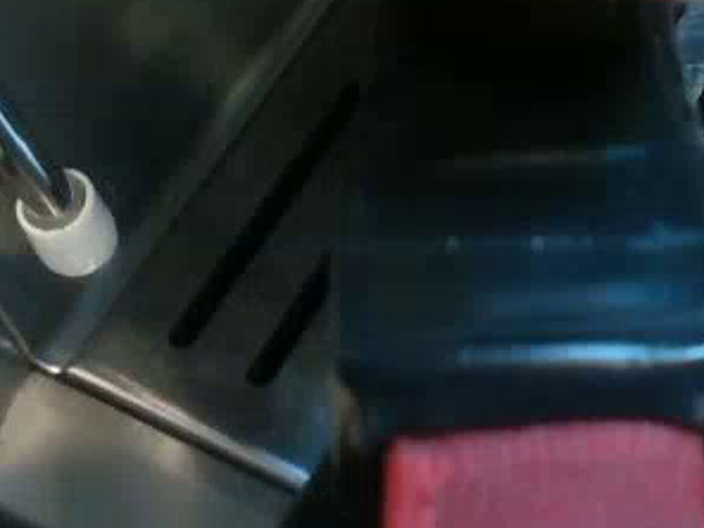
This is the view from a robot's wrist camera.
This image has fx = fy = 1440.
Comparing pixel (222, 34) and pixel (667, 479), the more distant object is pixel (222, 34).
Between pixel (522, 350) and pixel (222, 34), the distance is 18.8 cm.
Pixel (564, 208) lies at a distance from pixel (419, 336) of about 1.3 cm.
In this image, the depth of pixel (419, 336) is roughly 8.7 cm.
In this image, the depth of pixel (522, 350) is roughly 8.7 cm.
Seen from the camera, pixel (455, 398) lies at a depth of 8.8 cm.
